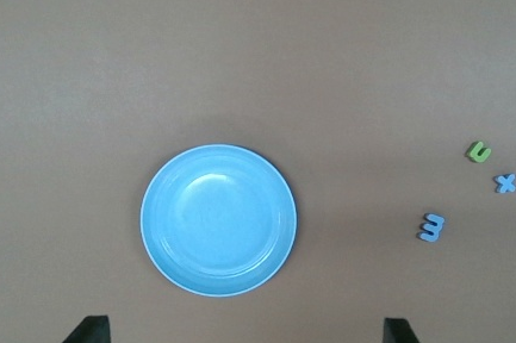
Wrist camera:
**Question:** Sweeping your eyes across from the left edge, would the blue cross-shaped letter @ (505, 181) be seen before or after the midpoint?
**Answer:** after

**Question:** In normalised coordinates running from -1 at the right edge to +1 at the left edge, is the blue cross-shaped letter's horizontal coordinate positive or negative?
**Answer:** negative

